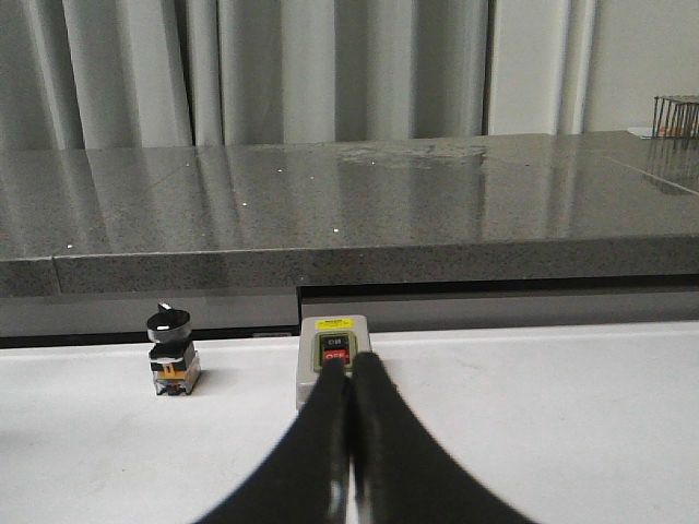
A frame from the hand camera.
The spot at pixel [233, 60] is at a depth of 1027 millimetres.
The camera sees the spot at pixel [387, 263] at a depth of 517 millimetres.
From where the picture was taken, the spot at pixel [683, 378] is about 464 millimetres away.
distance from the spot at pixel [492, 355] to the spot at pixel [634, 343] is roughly 141 millimetres
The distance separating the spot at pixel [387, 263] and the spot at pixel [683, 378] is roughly 272 millimetres.
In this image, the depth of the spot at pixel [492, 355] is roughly 504 millimetres.
